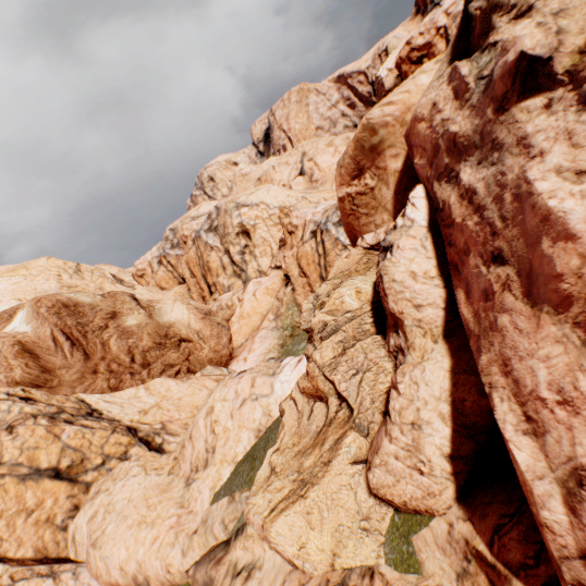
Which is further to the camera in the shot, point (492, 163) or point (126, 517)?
point (126, 517)

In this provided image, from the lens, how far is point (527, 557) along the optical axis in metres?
3.74

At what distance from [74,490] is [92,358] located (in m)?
8.06

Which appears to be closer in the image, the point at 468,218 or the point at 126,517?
the point at 468,218

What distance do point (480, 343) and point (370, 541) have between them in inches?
158

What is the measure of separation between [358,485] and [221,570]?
439 cm

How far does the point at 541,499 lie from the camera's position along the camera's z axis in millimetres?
3111

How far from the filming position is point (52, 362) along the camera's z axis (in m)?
19.7

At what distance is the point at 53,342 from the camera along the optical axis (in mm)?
19996

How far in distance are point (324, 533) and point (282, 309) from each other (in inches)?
934

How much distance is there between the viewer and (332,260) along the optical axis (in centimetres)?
2580

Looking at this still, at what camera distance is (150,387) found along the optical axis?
22754 millimetres

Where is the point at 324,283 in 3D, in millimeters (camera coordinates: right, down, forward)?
(837, -252, 9136)

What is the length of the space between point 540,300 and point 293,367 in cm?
1013

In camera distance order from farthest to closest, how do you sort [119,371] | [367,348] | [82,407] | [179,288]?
[179,288]
[119,371]
[82,407]
[367,348]

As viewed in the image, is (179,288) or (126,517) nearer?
(126,517)

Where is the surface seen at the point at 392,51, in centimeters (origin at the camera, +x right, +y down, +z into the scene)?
(1992, -4795, 6795)

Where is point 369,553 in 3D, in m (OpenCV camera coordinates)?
(1.28, 4.31, 5.76)

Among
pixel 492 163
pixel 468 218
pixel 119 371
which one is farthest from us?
pixel 119 371

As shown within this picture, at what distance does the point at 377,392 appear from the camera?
6582mm

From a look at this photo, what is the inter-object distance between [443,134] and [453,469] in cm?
516

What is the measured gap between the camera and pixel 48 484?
568 inches

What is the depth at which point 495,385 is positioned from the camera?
12.4ft
